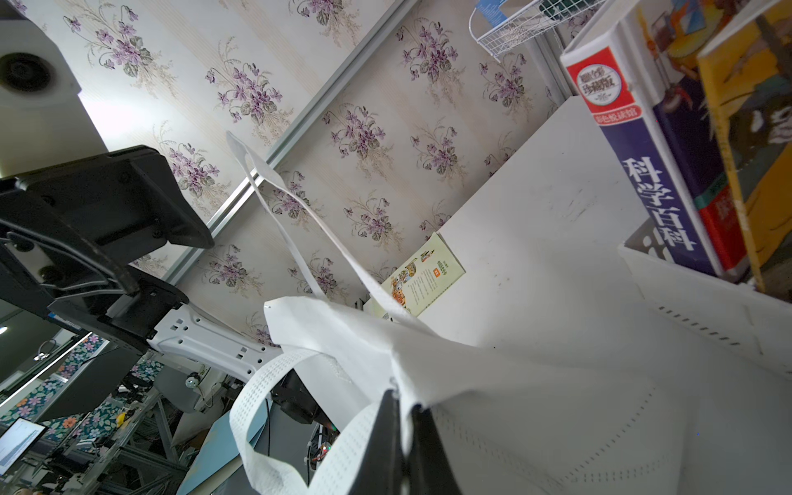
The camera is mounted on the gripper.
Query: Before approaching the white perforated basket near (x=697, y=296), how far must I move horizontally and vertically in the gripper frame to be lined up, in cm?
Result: Right by 22.4 cm, then down by 3.7 cm.
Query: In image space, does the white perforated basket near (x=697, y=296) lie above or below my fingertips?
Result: Above.
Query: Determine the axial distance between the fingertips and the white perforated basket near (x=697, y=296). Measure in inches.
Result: About 4.3 in.
